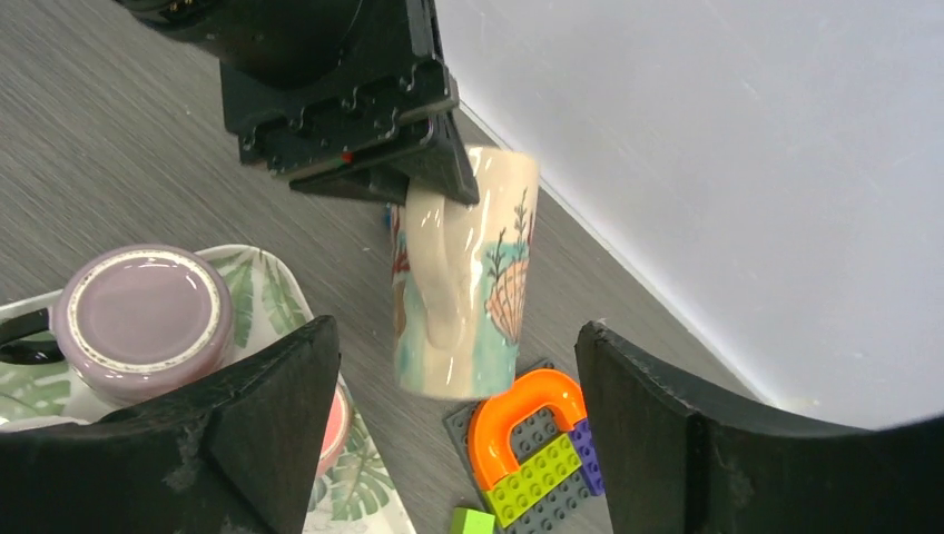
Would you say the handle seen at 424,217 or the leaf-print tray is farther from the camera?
The leaf-print tray sits farther back.
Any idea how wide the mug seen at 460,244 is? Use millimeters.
About 73 millimeters.
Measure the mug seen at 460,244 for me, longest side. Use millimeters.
Roughly 133 millimeters at its longest.
